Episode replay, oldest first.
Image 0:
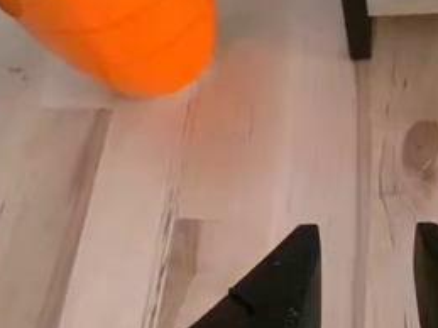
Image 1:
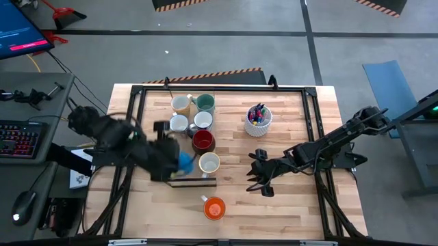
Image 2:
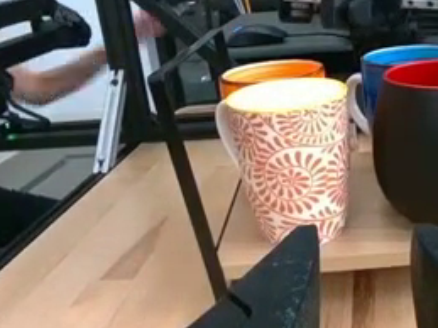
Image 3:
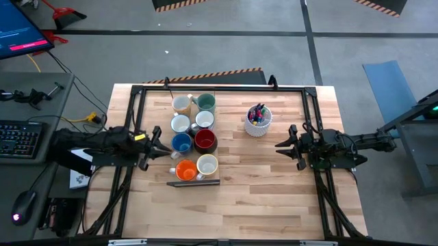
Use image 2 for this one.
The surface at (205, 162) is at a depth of 71.3 cm.
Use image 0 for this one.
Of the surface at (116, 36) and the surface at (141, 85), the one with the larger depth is the surface at (141, 85).
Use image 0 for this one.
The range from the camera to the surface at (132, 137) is 28.3 cm.
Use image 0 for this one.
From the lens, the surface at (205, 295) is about 24.2 cm away.
